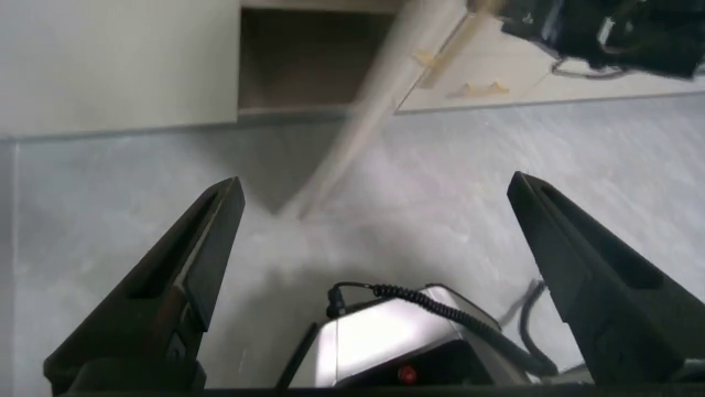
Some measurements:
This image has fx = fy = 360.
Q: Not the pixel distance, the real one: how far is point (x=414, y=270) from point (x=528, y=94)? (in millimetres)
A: 651 mm or so.
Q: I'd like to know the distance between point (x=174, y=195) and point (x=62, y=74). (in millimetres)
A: About 321 mm.
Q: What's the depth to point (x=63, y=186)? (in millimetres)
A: 718 mm, roughly.
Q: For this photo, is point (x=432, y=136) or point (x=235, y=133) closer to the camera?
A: The nearer one is point (x=235, y=133).
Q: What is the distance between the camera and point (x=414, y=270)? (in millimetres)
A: 902 mm or so.
